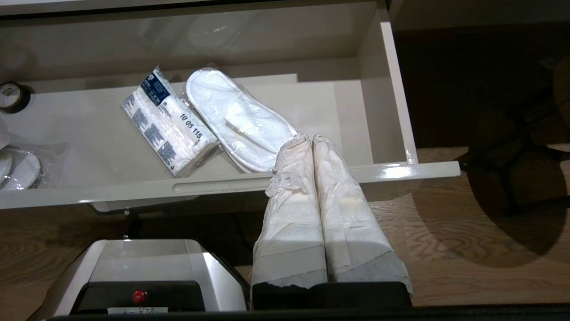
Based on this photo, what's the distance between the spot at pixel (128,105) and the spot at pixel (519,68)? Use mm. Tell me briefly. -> Around 1254 mm, point to point.
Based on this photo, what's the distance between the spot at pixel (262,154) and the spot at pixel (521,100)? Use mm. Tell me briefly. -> Around 1001 mm, point to point.
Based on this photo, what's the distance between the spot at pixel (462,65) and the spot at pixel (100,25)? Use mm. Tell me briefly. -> Around 1098 mm, point to point.
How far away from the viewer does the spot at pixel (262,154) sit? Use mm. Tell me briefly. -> About 500 mm from the camera.
